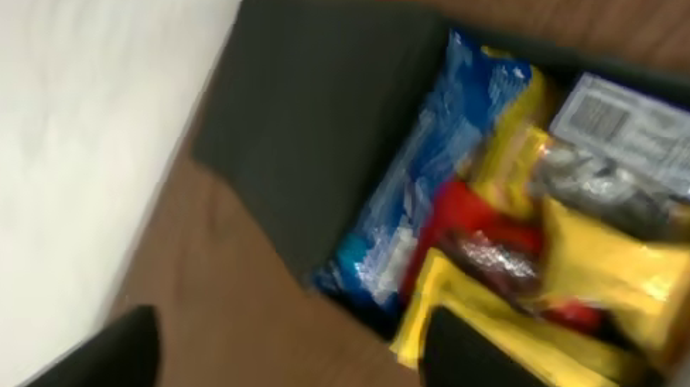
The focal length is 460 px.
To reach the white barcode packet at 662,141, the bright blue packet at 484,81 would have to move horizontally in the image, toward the right.
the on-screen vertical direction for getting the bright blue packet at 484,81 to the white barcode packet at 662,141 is down
